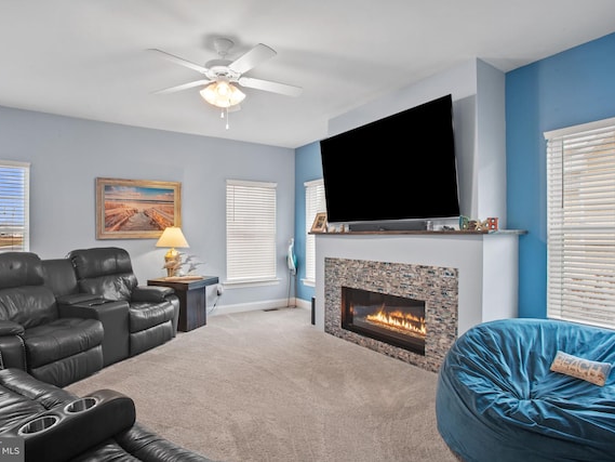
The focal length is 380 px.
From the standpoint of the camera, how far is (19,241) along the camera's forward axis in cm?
442

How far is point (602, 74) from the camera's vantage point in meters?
2.95

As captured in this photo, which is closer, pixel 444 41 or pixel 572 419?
pixel 572 419

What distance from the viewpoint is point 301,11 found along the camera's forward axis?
2539 mm

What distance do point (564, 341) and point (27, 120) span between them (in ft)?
18.7

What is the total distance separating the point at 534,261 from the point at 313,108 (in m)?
2.78

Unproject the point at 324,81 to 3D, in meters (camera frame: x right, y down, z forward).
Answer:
(0.16, -1.45, 3.75)

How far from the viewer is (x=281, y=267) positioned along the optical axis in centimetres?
655

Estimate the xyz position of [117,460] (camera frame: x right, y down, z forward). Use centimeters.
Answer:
(-69, 83, 136)

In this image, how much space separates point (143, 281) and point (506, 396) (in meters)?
4.62

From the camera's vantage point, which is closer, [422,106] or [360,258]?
[422,106]

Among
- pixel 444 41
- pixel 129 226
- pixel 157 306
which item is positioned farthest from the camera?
pixel 129 226

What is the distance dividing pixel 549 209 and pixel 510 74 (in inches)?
50.1

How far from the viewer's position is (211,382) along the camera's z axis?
3.23m

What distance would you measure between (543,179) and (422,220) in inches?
42.2

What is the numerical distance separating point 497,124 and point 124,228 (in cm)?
455

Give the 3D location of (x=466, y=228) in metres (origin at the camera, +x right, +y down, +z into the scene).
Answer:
(1.35, -0.02, 3.31)

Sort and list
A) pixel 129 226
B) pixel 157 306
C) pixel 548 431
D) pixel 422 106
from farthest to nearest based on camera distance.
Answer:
pixel 129 226
pixel 157 306
pixel 422 106
pixel 548 431

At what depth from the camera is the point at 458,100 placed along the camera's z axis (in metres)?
3.45

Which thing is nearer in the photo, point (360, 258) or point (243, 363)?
point (243, 363)

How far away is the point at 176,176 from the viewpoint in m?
5.51

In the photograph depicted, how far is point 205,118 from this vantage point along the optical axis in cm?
486

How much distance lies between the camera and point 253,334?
473cm
